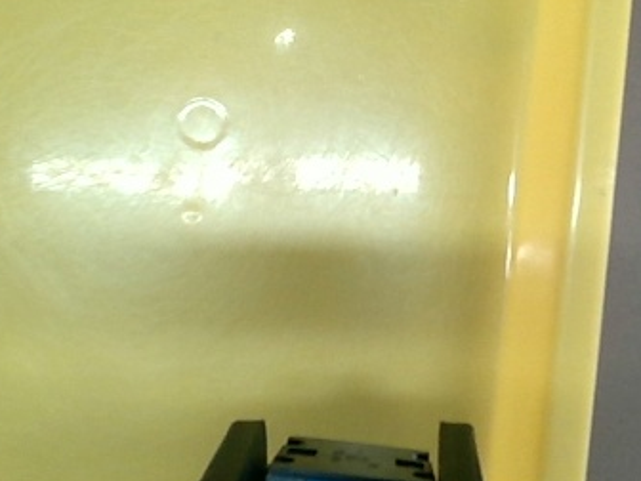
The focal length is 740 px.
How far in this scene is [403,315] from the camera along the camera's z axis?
25.1 cm

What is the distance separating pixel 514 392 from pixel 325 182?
9.5 cm

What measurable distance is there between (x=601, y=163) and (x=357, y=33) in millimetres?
92

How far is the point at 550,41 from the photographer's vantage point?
0.241 metres

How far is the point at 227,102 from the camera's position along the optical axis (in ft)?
0.813

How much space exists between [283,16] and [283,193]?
0.060 m

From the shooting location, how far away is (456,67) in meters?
0.250

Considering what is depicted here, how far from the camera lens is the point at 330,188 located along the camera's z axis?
0.819ft

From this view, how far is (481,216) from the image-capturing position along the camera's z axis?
0.252 meters

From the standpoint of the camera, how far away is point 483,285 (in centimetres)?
25.2

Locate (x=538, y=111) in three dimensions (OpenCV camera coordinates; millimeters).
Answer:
(75, -44, 244)

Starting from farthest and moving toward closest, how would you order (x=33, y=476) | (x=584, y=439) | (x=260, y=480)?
(x=33, y=476), (x=584, y=439), (x=260, y=480)

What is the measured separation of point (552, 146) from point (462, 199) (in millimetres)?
35

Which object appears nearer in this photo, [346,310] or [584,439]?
[584,439]

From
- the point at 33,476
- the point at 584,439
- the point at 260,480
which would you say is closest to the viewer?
the point at 260,480

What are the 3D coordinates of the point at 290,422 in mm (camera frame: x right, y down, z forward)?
(-9, 60, 251)

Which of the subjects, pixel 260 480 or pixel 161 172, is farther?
pixel 161 172

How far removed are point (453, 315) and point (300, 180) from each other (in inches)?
2.74

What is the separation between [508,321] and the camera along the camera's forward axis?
25.0 cm

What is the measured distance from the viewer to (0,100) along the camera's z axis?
245 mm

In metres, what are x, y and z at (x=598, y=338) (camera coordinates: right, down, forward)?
(0.088, 0.031, 0.229)
